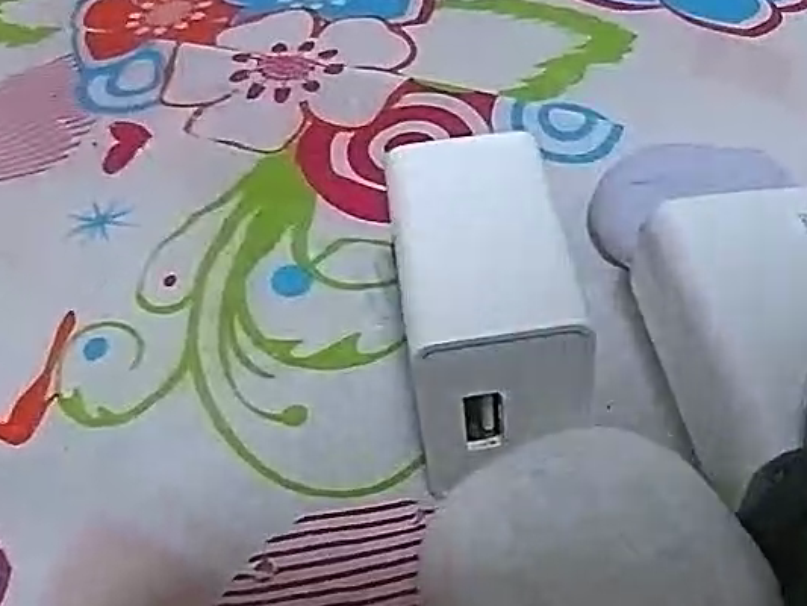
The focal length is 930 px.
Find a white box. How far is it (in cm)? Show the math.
Pixel: (501, 347)
Edges: (404, 322), (583, 296)
Span in the image = sqrt((583 - 404)^2 + (322 - 296)^2) = 181 px
Actual span: about 2.5 cm
Depth = focal length * actual span / span in the image = 930 * 2.5 / 181 = 12.8 cm
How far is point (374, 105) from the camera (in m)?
0.220
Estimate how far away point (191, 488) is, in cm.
15.0
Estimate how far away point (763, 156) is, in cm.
19.2
